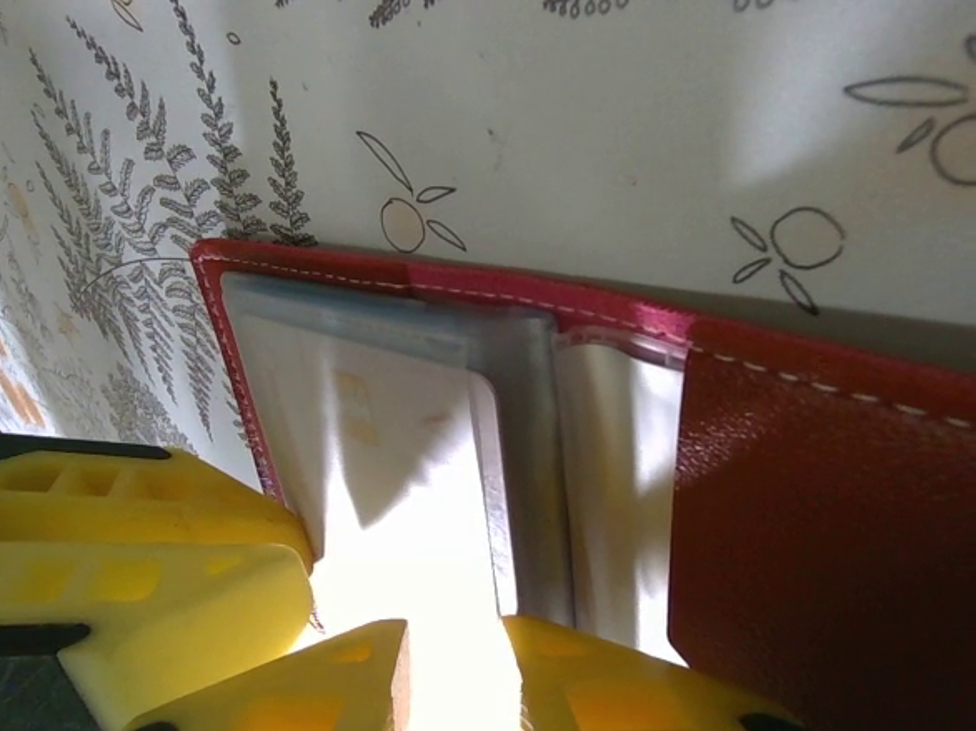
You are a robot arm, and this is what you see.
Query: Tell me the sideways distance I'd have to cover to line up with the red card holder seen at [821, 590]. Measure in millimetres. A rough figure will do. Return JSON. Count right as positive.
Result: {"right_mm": 36}
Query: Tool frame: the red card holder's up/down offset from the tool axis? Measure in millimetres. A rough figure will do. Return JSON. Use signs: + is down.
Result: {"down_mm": -27}
